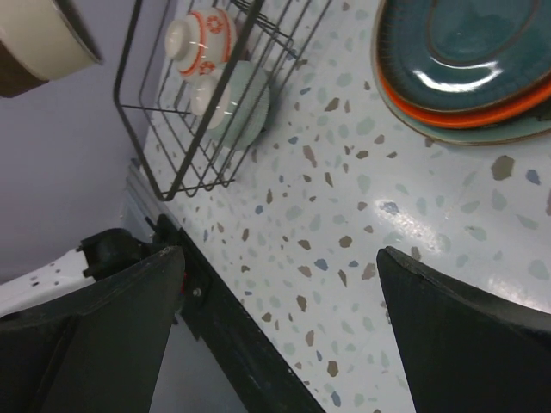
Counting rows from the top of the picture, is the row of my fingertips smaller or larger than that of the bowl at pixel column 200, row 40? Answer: Larger.
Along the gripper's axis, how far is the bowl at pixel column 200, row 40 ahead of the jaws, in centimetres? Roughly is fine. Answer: 36 centimetres.
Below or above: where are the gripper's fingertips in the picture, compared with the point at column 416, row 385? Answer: Above.
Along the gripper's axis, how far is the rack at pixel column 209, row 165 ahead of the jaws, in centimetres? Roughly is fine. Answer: 22 centimetres.
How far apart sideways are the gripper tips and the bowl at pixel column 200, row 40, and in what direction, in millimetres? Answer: Left by 104 millimetres.
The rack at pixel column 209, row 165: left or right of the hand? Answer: Left.
